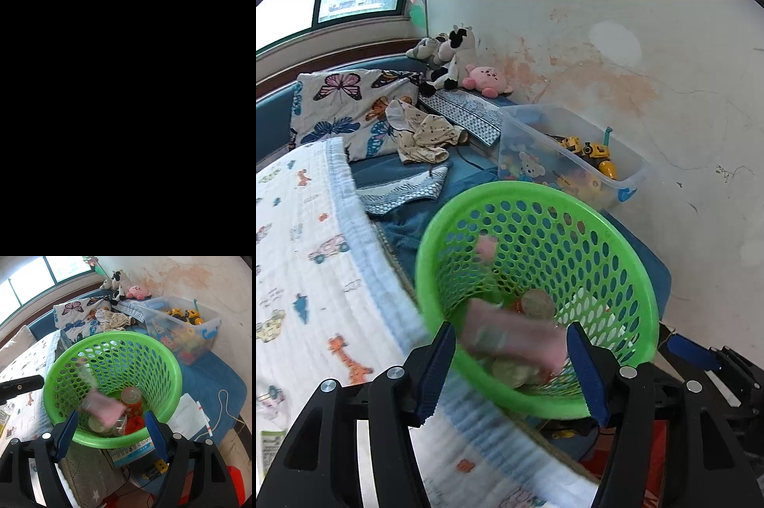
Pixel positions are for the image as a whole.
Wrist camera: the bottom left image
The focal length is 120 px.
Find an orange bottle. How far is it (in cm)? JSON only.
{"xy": [133, 400], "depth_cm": 30.7}
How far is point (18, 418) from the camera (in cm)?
22.0
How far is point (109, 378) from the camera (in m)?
0.40
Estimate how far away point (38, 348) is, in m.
0.45
